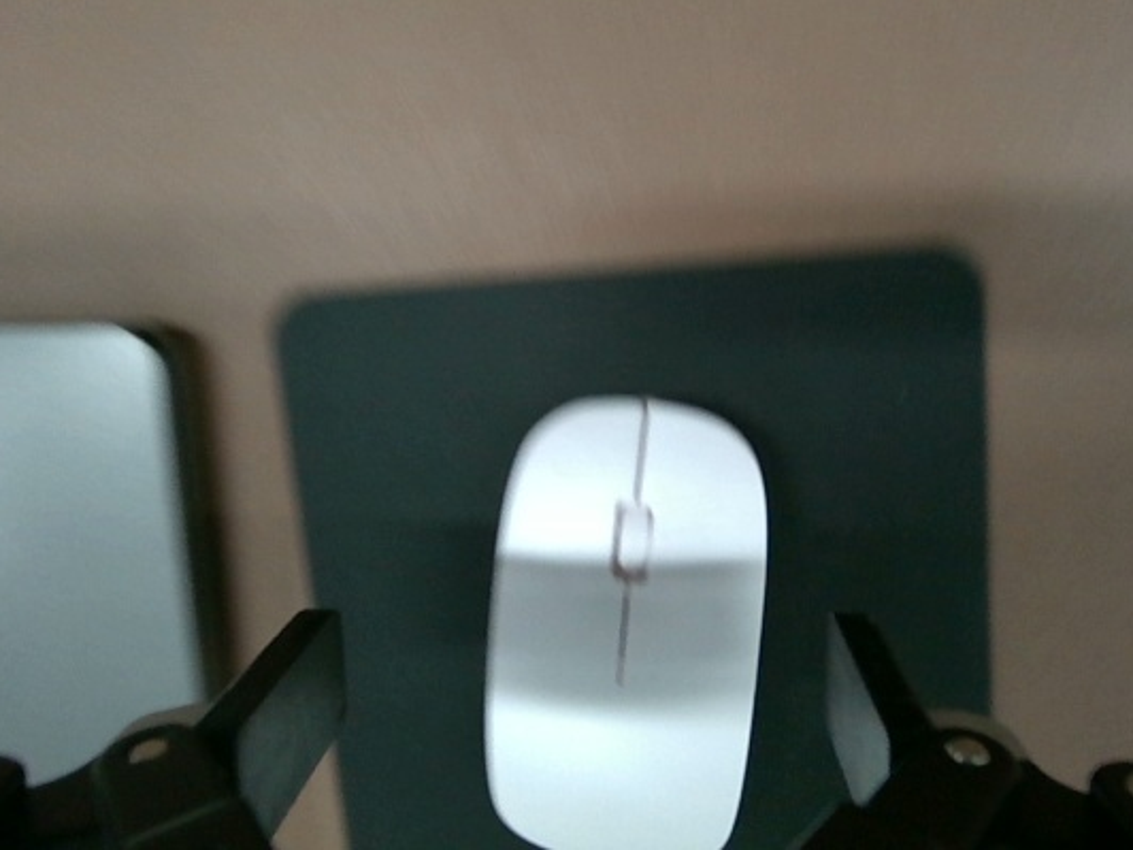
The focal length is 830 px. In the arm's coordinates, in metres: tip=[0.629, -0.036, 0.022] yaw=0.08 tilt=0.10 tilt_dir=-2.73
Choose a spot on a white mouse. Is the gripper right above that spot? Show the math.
White mouse: at (633, 531)
Where the gripper would land: (592, 638)
Error right in the picture ≈ 0.009 m
Error up in the picture ≈ 0.023 m
Picture right, in the arm's axes = (cos(yaw), sin(yaw)) = (cos(0.08), sin(0.08)) = (0.997, 0.080)
Picture up, in the arm's axes = (-sin(yaw), cos(yaw)) = (-0.080, 0.997)
Move = error right × picture right + error up × picture up = 0.009 × (0.997, 0.080) + 0.023 × (-0.080, 0.997) = (0.007, 0.024) m
Goal = tip + move = (0.629, -0.036) + (0.007, 0.024) = (0.636, -0.012) m
Length of the move = √(0.007² + 0.024²) = 0.025 m
Lined up (within 0.02 m)? 0.025 ≥ 0.02, so no
